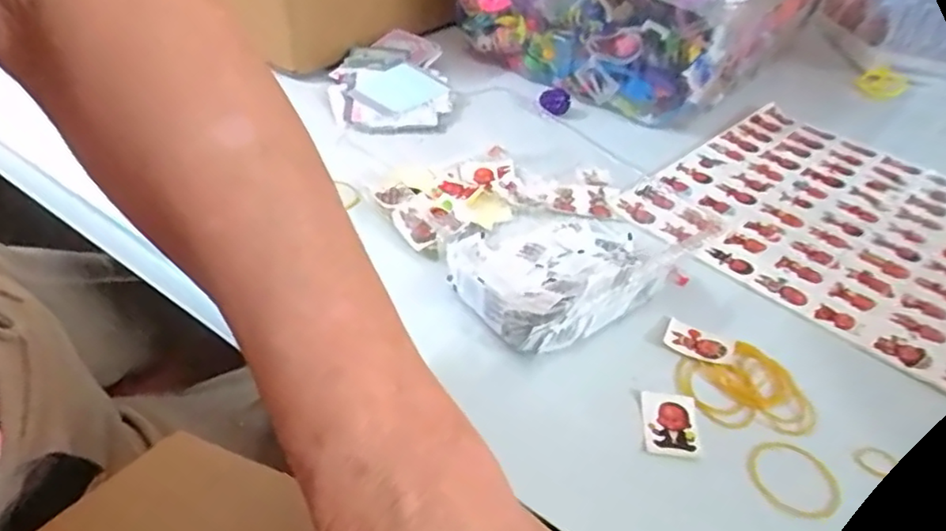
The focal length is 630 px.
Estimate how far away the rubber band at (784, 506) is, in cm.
32.6
